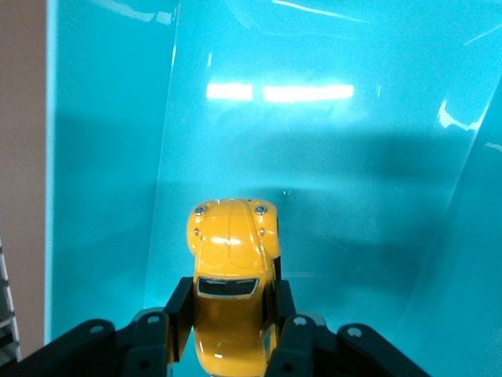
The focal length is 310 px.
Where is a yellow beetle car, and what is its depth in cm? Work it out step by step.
Location: (233, 287)
Edges: (194, 291), (273, 285)
Apparent size = √((273 - 194)² + (291 - 285)²) = 79 px
Physical size ≈ 4.0 cm
Depth = focal length × physical size / apparent size = 310 × 4.0 / 79 = 15.7 cm
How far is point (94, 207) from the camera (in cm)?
20.1
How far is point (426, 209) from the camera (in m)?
0.22
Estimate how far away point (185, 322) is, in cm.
13.9
